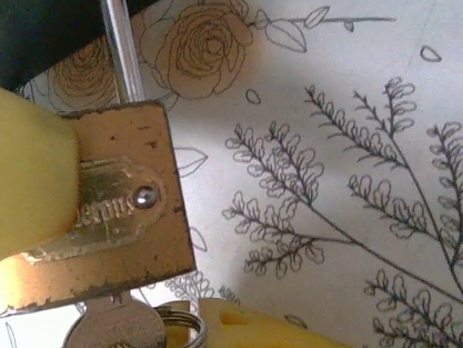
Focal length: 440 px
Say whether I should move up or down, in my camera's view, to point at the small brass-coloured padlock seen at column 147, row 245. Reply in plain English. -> Up, in the camera frame.
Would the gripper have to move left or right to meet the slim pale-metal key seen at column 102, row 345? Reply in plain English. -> I'd say left.
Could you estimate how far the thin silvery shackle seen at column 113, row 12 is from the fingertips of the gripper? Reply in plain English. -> Close to 6.5 cm.
